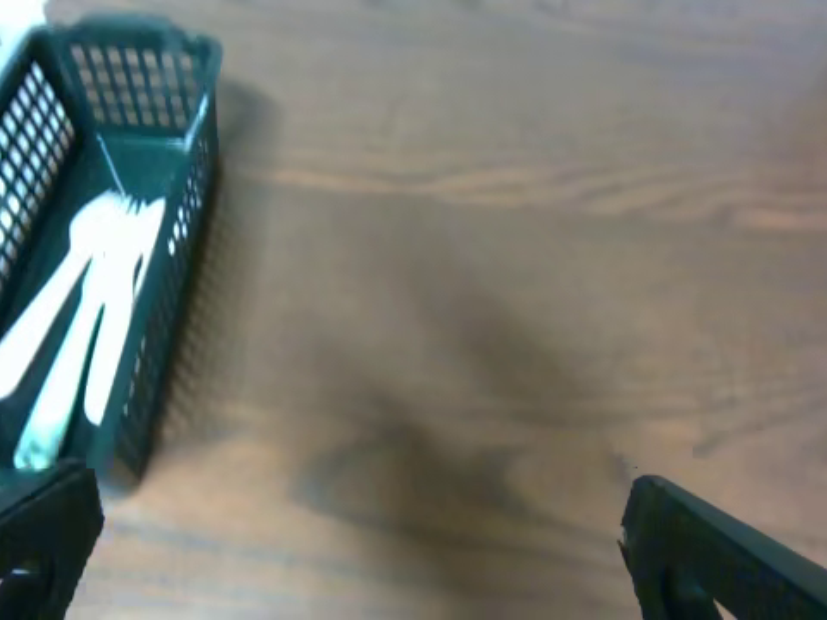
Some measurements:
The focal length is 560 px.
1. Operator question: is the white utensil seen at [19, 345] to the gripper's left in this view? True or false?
true
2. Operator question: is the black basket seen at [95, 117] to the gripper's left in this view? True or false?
true
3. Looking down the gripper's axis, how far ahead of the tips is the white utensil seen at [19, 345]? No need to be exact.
21 cm from the fingertips.
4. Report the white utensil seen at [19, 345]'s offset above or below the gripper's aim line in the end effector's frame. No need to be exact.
The gripper should go 8 cm down.
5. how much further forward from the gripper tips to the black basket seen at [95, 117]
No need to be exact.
Estimated 35 cm.
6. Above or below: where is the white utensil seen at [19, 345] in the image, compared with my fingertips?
In the image, the white utensil seen at [19, 345] is above the fingertips.
